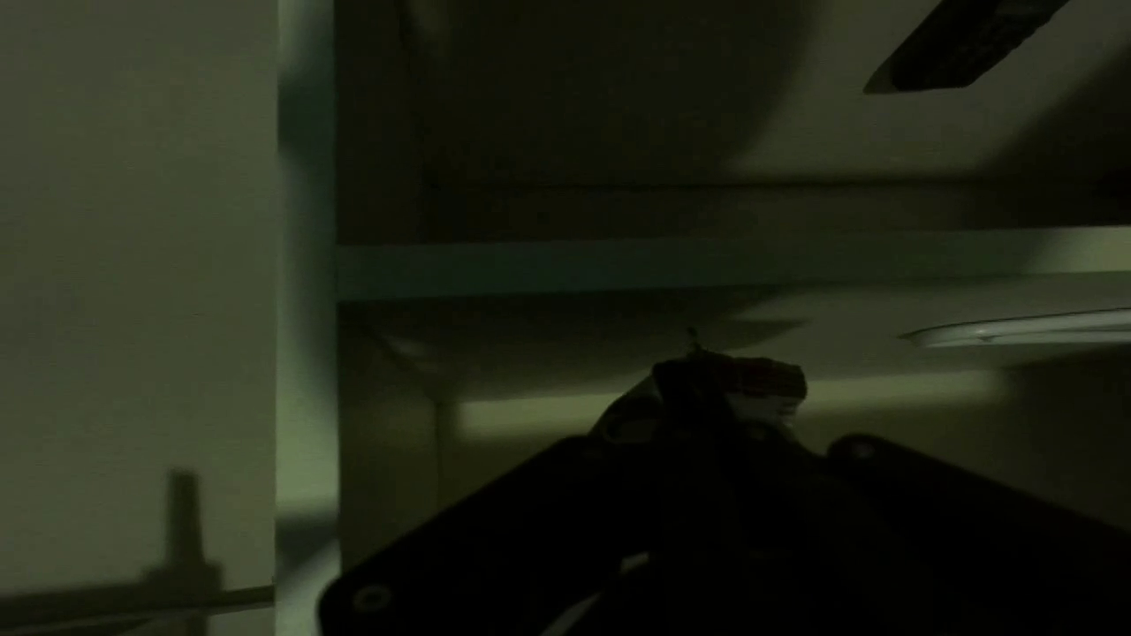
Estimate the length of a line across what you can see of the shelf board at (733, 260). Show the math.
True size ≈ 1.1 cm
Opposite edges: (733, 238), (734, 284)
Apparent size = √((734 - 733)² + (284 - 238)²) = 46 px
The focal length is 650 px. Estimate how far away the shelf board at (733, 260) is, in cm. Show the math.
Distance from the camera = focal length × true size / apparent size = 650 × 1.1 / 46 = 15.5 cm
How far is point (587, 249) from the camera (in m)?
0.155
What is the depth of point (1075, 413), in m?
0.596
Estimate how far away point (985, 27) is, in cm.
33.8
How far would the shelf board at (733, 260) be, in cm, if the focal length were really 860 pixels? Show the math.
Distance from the camera = focal length × true size / apparent size = 860 × 1.1 / 46 = 20.6 cm
